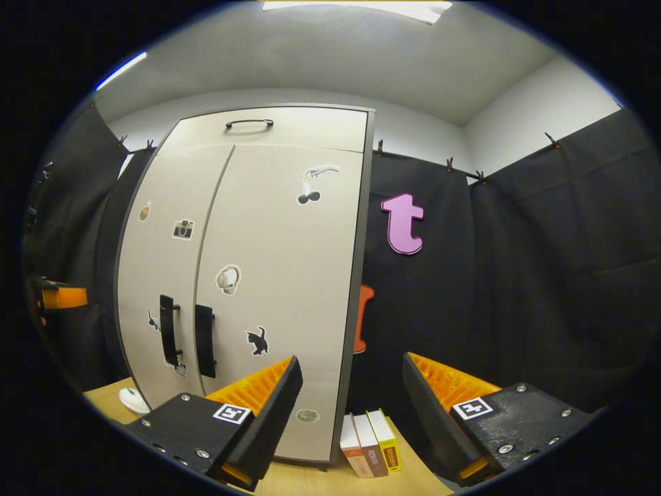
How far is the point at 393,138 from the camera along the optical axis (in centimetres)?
136.9

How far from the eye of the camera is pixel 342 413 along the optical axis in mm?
296

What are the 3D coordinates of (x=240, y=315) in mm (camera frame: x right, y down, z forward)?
(-143, 119, 307)

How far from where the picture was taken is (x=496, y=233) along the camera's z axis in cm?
71.7

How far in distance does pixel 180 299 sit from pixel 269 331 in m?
0.171

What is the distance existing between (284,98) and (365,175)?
162.8 centimetres

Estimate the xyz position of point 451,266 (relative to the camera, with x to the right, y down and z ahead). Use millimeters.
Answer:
(466, 81, 747)

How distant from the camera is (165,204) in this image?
1.105ft

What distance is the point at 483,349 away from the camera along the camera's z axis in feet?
2.009

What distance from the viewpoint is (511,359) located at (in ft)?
1.593

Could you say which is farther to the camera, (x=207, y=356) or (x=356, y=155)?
(x=356, y=155)

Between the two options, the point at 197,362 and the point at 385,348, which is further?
the point at 385,348

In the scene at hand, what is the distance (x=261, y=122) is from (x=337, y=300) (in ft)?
1.508

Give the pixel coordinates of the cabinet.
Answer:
(277, 276)

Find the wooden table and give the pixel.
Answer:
(332, 482)

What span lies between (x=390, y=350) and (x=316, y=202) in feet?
2.010

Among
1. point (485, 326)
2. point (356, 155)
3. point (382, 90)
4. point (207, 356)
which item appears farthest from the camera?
point (382, 90)

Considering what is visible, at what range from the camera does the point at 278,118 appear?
0.416 metres

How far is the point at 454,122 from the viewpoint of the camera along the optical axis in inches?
61.68
